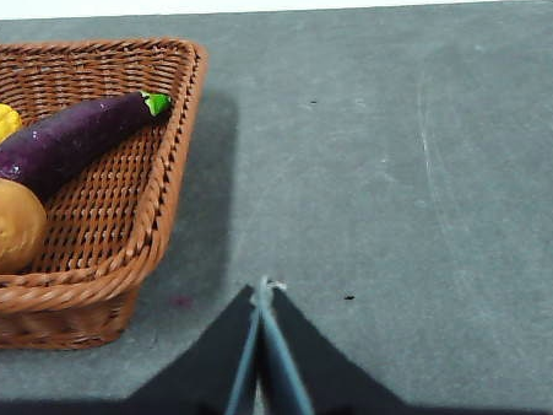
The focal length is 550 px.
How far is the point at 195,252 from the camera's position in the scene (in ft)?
1.073

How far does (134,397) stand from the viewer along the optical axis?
0.080 meters

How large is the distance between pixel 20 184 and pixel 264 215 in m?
0.144

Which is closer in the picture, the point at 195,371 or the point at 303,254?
the point at 195,371

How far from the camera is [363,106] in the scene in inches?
18.95

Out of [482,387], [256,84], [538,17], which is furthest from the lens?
[538,17]

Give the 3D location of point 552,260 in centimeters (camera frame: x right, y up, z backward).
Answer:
(15.6, -3.0, -31.7)

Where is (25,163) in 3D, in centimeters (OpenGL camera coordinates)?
(-14.5, 2.5, -31.7)

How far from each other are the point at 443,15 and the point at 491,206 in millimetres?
404

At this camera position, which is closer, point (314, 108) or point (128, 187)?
point (128, 187)

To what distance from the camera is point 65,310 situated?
229mm

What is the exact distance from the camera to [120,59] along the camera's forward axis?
435 mm

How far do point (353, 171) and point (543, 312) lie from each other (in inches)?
6.20

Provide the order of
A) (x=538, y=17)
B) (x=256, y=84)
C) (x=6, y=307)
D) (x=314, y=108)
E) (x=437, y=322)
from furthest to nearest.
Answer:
1. (x=538, y=17)
2. (x=256, y=84)
3. (x=314, y=108)
4. (x=437, y=322)
5. (x=6, y=307)

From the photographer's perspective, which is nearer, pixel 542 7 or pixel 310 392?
pixel 310 392

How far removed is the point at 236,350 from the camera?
94mm

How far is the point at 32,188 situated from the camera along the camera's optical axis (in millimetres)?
319

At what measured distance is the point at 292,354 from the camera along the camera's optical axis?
94mm

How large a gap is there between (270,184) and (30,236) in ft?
0.538

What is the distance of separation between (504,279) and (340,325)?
0.321ft

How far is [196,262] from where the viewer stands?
1.050 feet

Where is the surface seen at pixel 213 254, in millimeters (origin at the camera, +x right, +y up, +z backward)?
(-37, -28, -325)
